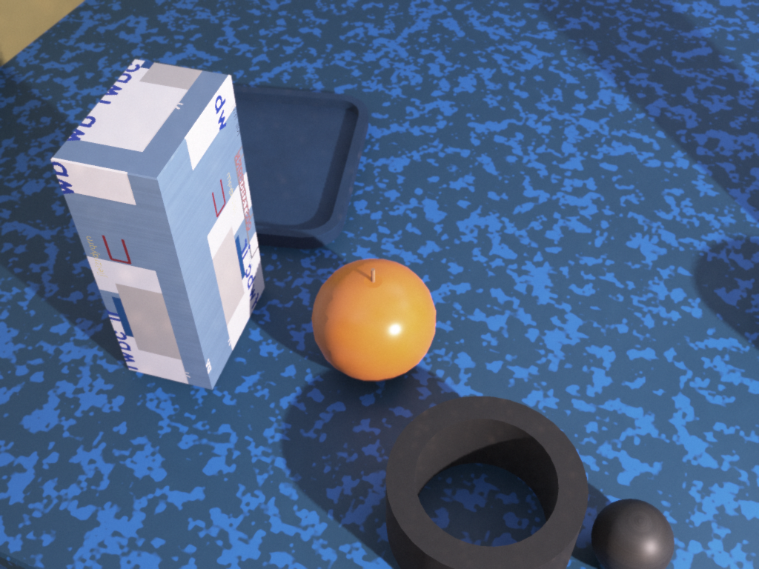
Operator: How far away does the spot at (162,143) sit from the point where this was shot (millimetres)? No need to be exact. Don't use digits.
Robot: four hundred forty-six millimetres
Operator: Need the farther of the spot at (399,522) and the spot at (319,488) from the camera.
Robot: the spot at (319,488)
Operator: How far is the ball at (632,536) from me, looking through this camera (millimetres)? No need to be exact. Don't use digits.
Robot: four hundred forty-six millimetres
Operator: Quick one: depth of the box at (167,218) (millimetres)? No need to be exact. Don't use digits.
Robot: four hundred forty-seven millimetres
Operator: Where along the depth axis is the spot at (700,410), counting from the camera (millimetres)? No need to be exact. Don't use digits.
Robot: five hundred forty-six millimetres
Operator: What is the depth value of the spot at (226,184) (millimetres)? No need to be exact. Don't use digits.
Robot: five hundred thirteen millimetres
